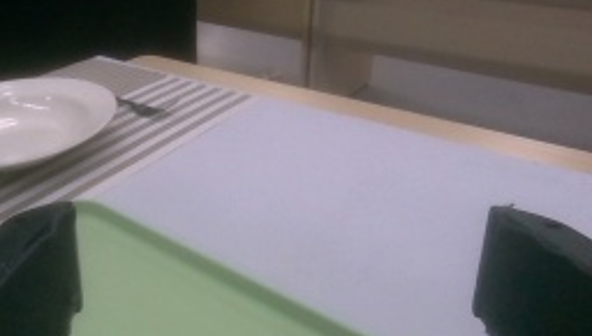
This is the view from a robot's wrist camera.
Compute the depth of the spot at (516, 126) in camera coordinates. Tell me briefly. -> Close to 150.8 cm.
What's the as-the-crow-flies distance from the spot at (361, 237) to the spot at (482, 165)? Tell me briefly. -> They're about 17.0 cm apart.
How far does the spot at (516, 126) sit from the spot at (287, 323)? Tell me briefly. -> Somewhere around 136.9 cm.
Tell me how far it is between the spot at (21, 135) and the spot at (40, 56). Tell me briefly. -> About 28.0 cm.
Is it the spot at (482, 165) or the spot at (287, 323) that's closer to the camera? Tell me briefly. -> Looks like the spot at (287, 323).
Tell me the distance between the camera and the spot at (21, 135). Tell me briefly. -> Around 48.6 cm.
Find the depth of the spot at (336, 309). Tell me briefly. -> It's roughly 32.4 cm from the lens.
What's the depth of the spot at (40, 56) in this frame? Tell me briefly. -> It's 71.2 cm away.
